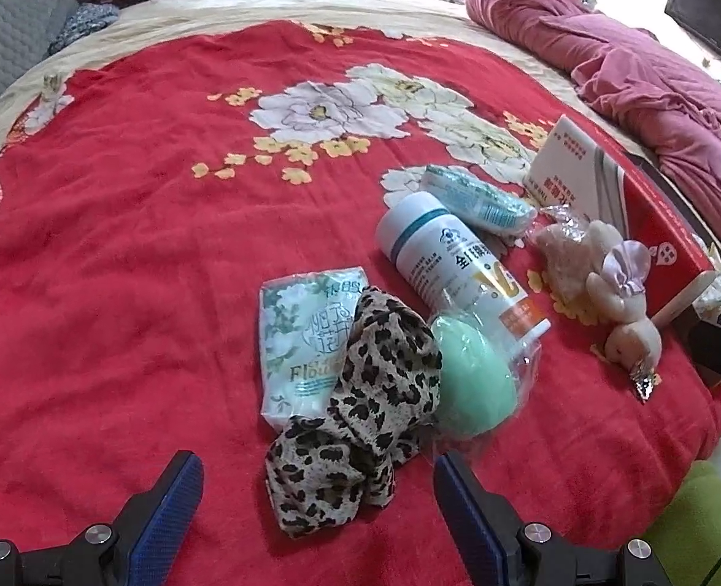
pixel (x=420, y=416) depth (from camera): 13.4 cm
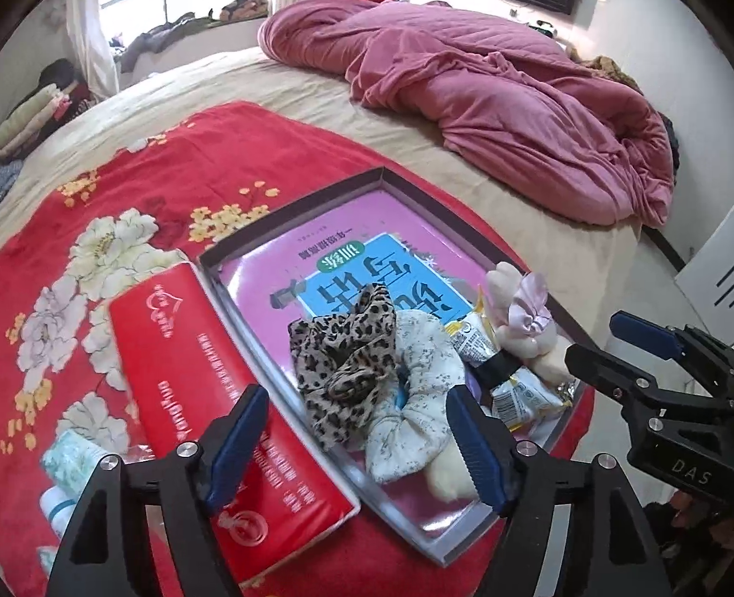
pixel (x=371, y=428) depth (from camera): 16.6 cm
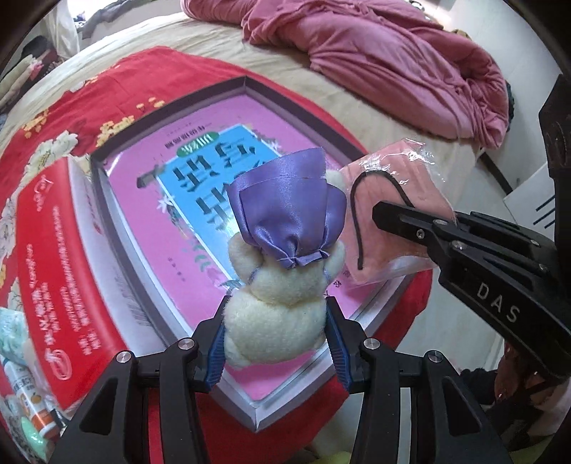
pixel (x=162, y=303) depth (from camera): 14.7 cm
